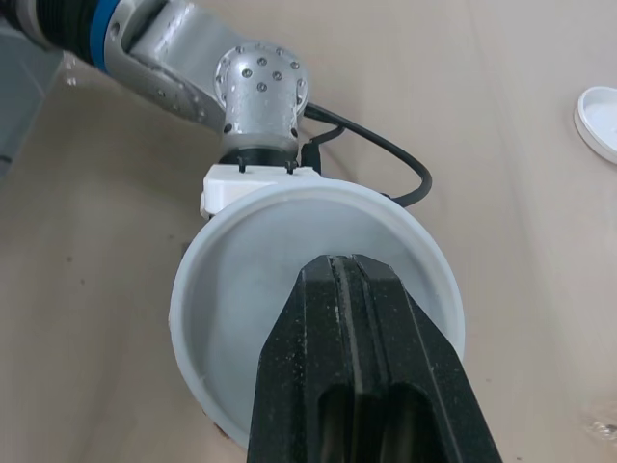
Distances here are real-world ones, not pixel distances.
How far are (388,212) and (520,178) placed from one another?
323mm

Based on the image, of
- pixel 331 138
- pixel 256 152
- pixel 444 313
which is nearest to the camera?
pixel 444 313

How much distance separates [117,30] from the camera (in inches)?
7.72

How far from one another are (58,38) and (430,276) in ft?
0.776

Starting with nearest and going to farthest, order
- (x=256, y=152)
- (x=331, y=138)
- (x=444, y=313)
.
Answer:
(x=444, y=313) < (x=256, y=152) < (x=331, y=138)

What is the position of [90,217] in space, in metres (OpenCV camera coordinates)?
(-0.142, -0.009, 0.238)

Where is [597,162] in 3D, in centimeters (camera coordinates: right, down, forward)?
(30.9, -7.5, 40.2)

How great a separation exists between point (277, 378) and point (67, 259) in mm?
218

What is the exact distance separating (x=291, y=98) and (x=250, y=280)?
0.129 m

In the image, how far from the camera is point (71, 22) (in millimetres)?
198

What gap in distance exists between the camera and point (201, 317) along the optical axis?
3.61 inches

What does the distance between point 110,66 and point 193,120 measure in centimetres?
5.2

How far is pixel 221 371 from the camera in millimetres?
92

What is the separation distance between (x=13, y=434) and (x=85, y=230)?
114mm

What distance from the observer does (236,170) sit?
0.541ft

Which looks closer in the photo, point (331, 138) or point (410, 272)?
point (410, 272)

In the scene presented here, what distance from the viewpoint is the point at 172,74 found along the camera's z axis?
0.655ft

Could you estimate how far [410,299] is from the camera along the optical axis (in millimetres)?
72

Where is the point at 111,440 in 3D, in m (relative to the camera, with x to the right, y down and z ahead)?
(-0.105, 0.109, 0.193)

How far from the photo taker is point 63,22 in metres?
0.199

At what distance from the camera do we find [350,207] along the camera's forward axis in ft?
0.309

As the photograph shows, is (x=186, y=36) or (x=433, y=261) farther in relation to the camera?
(x=186, y=36)

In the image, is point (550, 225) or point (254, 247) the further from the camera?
point (550, 225)
